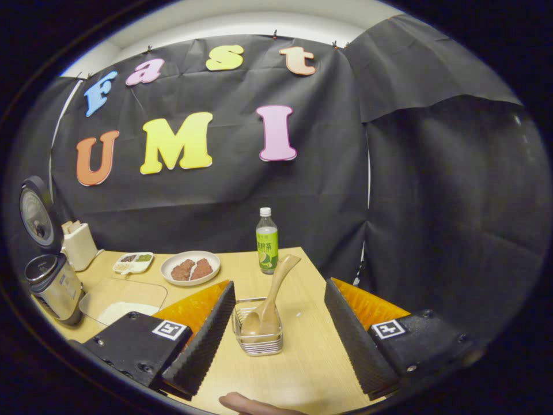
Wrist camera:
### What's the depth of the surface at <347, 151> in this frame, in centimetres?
81.3

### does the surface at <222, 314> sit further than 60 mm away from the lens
yep

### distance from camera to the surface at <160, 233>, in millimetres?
736

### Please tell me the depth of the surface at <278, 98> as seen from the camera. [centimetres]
74.9

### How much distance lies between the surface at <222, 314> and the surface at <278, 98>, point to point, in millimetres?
940

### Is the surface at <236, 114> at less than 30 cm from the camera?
nope

